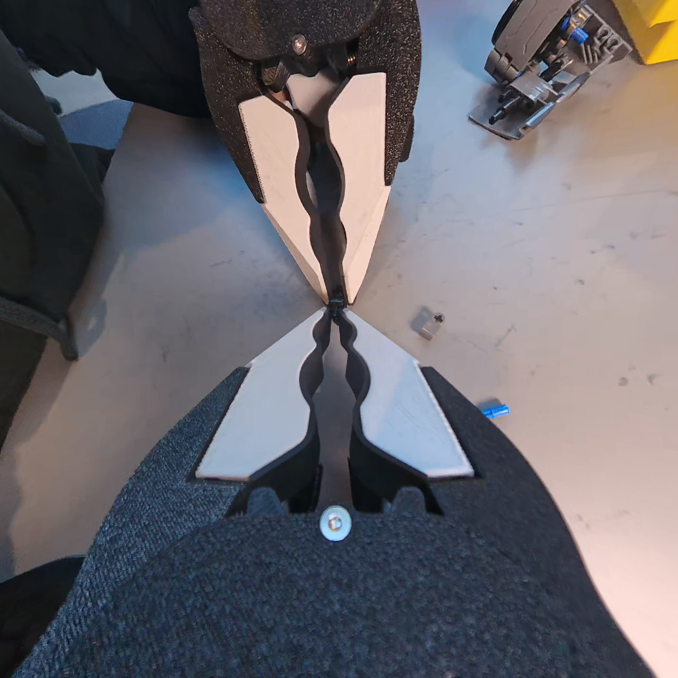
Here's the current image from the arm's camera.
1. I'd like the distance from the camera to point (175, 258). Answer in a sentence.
Looking through the camera, point (175, 258) is about 0.209 meters away.
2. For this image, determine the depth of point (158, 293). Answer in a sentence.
In this image, the depth of point (158, 293) is roughly 0.202 meters.
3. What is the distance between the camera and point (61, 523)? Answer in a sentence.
The camera is separated from point (61, 523) by 0.166 meters.
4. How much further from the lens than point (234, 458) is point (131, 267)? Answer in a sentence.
The range offset of point (131, 267) beyond point (234, 458) is 0.147 meters.
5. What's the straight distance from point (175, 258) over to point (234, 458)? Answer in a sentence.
The segment joining point (175, 258) and point (234, 458) has a length of 0.192 meters.
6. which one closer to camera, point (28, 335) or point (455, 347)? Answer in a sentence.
Looking at point (28, 335) and point (455, 347), the camera sits closer to point (455, 347).
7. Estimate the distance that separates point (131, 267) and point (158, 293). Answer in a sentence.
The distance from point (131, 267) to point (158, 293) is 0.037 meters.
